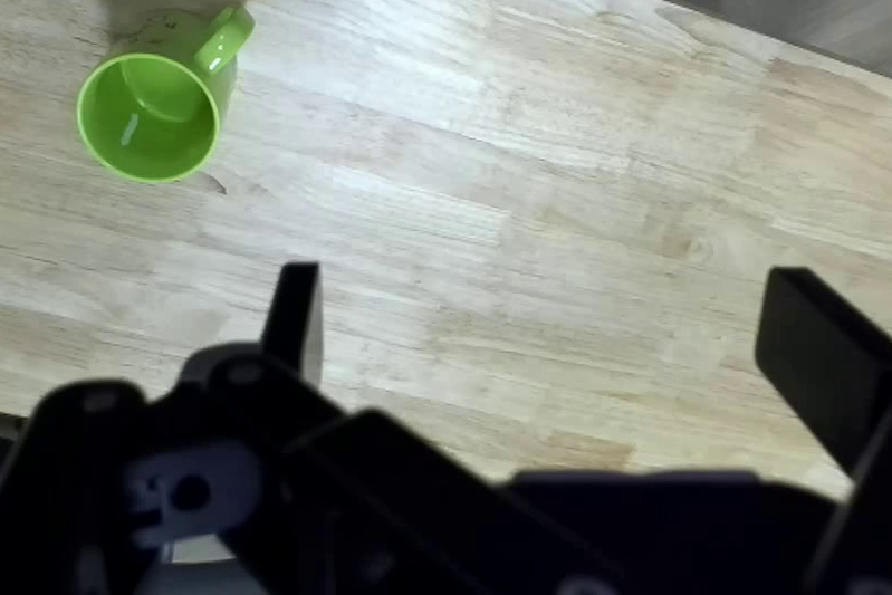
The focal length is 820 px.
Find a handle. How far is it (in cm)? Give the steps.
Pixel: (231, 27)
Opposite edges: (203, 69), (243, 8)
Size in pixels = √((243 - 203)² + (69 - 8)²) = 73 px
Real size ≈ 4.6 cm
Depth = focal length · real size / size in pixels = 820 · 4.6 / 73 = 51.7 cm
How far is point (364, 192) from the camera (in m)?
0.636
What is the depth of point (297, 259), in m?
0.663
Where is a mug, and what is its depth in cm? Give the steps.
Pixel: (151, 107)
Opposite edges: (129, 178), (181, 12)
Size in pixels = √((181 - 129)² + (178 - 12)²) = 174 px
Real size ≈ 11.4 cm
Depth = focal length · real size / size in pixels = 820 · 11.4 / 174 = 53.7 cm
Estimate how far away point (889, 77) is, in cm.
61.0
